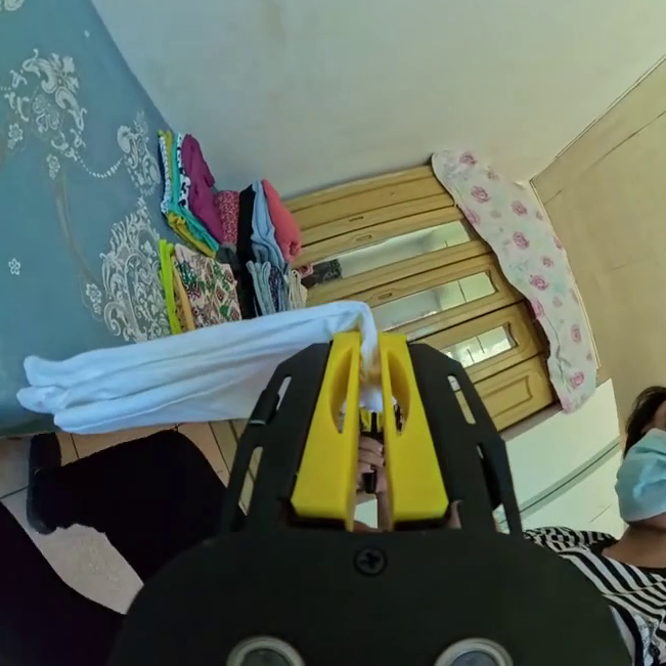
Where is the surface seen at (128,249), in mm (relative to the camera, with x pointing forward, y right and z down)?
(589, -500, -202)

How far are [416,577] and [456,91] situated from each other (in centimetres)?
186.7

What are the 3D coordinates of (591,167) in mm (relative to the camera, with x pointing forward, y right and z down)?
(1624, 2239, -1537)

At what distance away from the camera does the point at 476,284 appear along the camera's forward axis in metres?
1.75

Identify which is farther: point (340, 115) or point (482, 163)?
point (482, 163)

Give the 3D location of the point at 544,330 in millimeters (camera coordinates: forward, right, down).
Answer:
(1519, 1348, -24)

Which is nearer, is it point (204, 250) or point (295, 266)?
point (204, 250)

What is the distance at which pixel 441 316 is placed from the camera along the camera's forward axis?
1733mm

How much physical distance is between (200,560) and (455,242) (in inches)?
79.81

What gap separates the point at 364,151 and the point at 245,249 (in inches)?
37.95

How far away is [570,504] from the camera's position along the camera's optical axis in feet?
4.75

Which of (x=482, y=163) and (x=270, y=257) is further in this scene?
(x=482, y=163)

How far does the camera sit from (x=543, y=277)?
63.06 inches

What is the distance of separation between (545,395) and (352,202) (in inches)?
74.12

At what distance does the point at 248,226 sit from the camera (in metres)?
1.29

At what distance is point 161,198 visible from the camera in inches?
31.67

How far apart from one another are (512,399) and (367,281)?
1236 millimetres

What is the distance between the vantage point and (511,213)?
170.0 centimetres

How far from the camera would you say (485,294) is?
1736 mm

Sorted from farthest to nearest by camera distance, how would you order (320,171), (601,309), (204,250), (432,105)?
(601,309) → (320,171) → (432,105) → (204,250)

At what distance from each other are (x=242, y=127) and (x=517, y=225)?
5.983 ft

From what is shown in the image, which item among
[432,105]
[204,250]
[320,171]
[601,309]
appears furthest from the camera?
[601,309]

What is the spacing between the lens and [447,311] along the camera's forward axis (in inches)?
68.30
